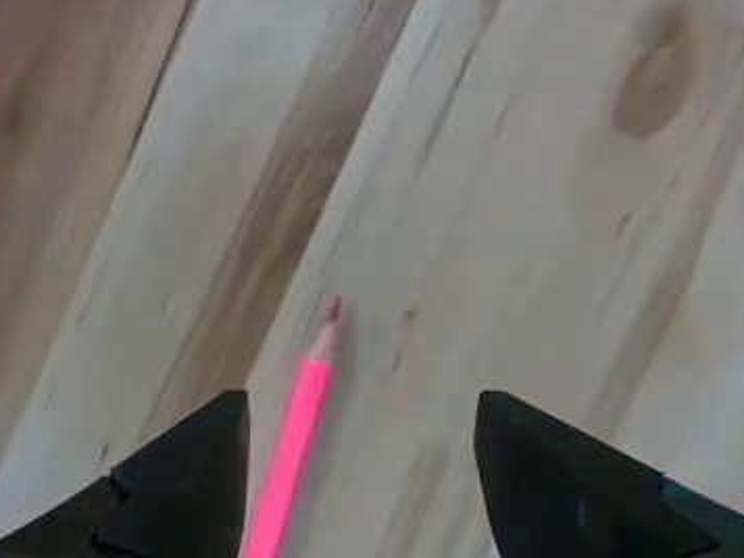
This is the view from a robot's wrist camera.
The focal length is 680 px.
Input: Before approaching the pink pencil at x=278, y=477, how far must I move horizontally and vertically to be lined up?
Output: Needs 1.9 cm left and 4.0 cm down to point at the pink pencil at x=278, y=477.
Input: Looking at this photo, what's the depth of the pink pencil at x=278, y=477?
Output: It's roughly 16.5 cm from the lens.
